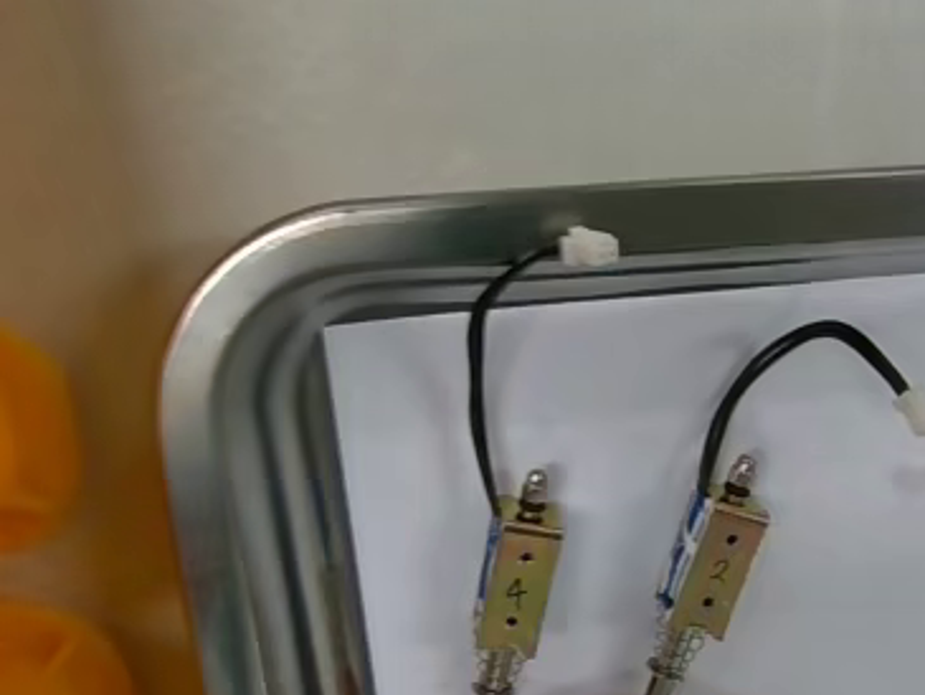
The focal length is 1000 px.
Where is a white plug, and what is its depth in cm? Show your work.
Pixel: (581, 244)
Endpoints: (558, 247), (619, 247)
Apparent span = 619 − 558 = 61 px
Physical span ≈ 1.0 cm
Distance from the camera = focal length × physical span ÷ apparent span = 1000 × 1.0 ÷ 61 = 16.4 cm
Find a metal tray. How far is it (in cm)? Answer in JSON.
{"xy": [252, 465], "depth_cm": 18.7}
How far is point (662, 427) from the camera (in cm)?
21.6
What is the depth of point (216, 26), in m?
0.182
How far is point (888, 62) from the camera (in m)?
0.204
